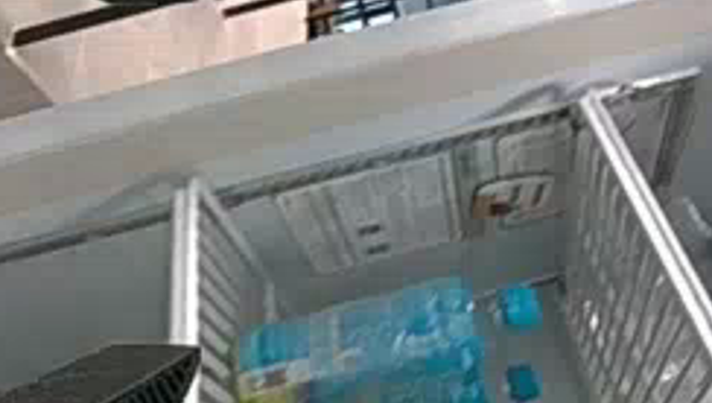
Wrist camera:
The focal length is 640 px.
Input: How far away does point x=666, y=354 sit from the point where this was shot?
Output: 15.3 inches, roughly.
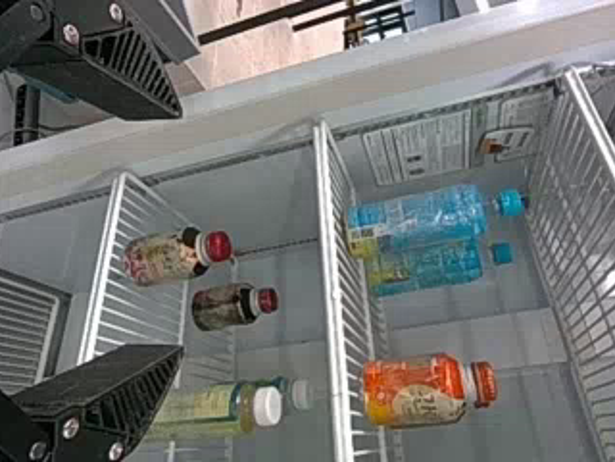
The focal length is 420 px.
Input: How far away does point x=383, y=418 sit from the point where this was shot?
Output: 16.3 inches, roughly.
